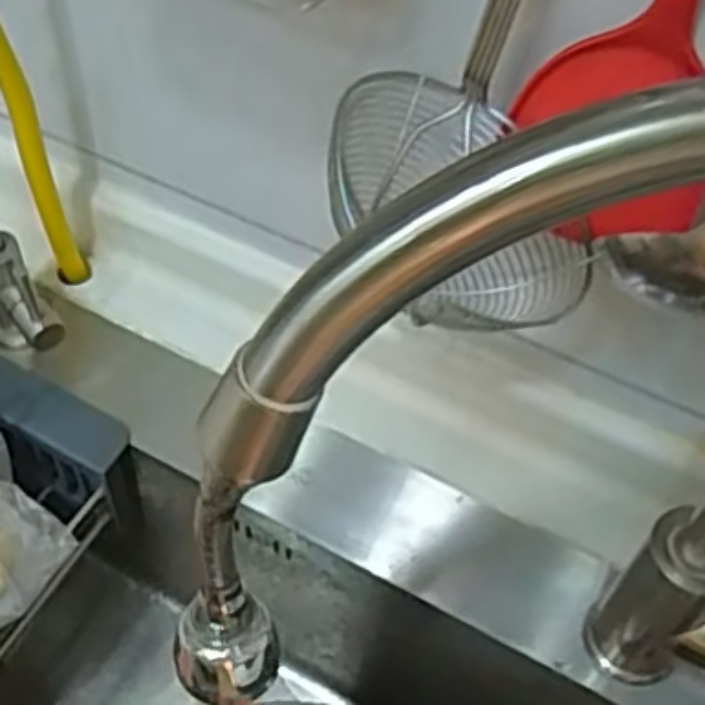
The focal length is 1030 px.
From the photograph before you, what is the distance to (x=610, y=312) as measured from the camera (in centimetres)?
57.2

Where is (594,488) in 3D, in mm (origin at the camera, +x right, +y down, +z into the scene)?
(137, 79, 614)

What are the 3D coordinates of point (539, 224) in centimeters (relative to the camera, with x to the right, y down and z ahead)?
(4.2, -2.9, 24.8)

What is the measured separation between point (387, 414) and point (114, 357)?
0.607 ft

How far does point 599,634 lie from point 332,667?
20.2 centimetres

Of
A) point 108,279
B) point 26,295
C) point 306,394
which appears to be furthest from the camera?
point 108,279

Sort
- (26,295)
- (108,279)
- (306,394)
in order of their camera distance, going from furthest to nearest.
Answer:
(108,279), (26,295), (306,394)

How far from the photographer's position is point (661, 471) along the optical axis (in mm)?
594

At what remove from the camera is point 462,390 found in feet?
2.04

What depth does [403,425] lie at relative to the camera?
634 millimetres

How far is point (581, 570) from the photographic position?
2.045ft

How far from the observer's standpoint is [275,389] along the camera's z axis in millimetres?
276

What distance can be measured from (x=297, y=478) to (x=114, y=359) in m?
0.14

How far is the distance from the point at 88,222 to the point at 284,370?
455 mm

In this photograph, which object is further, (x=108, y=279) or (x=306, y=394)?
(x=108, y=279)

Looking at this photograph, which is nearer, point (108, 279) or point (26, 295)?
point (26, 295)

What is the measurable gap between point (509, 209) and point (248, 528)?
0.42m

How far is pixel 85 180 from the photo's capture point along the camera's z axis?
2.222 ft

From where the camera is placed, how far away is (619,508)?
0.61m

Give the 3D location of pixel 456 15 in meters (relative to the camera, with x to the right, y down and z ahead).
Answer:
(0.046, -0.155, 0.495)

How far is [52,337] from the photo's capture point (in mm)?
614

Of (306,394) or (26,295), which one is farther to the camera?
(26,295)

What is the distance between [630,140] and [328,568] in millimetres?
416
